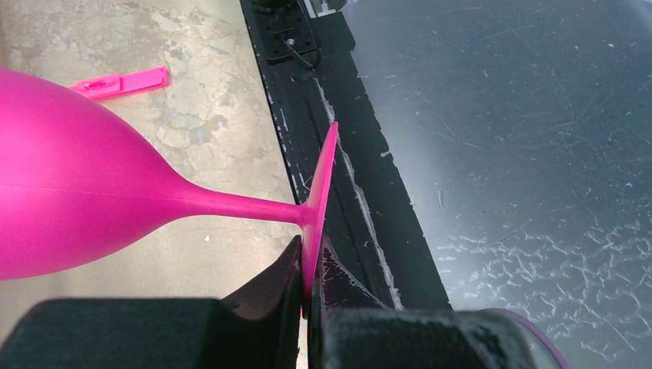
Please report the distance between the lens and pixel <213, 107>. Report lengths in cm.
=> approximately 39 centimeters
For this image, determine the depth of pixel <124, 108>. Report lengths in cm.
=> approximately 39 centimeters
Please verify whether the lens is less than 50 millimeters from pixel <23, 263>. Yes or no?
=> no
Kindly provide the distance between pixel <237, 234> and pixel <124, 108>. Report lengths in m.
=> approximately 0.22 meters
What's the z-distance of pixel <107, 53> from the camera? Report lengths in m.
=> approximately 0.42 meters
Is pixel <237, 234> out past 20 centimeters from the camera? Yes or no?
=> yes
